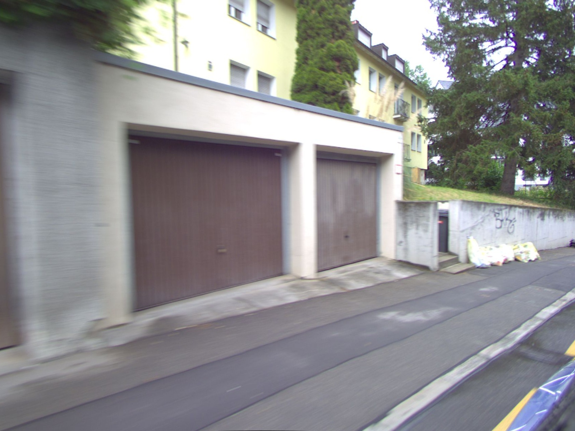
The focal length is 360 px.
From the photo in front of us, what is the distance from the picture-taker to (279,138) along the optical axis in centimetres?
566

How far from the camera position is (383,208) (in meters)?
8.58

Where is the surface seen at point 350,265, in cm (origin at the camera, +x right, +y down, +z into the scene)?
(131, 99, 754)

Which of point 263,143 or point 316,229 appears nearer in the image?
point 263,143

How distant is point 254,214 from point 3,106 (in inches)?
136

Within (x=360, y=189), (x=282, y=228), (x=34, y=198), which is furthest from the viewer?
(x=360, y=189)

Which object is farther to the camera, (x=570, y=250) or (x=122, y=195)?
(x=570, y=250)

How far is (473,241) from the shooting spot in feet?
30.5

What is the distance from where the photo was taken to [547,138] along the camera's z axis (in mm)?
17548

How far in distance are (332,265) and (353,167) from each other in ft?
6.83

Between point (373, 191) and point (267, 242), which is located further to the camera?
point (373, 191)

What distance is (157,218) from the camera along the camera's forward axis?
451cm

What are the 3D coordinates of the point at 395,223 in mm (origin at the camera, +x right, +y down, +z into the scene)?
(2477, 189, 8419)

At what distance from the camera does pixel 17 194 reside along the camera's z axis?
3095 millimetres

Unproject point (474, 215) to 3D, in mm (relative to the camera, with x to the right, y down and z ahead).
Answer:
(4784, -9, 9491)

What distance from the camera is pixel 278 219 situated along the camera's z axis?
6.12 m

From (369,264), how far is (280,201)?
2735 millimetres

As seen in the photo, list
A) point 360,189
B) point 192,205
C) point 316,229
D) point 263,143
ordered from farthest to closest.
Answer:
point 360,189 > point 316,229 > point 263,143 > point 192,205

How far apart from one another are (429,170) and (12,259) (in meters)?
37.5

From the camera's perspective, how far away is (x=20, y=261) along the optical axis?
310 cm

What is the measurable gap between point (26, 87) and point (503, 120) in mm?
23528

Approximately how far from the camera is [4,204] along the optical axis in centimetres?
299

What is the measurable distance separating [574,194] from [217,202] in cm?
1965
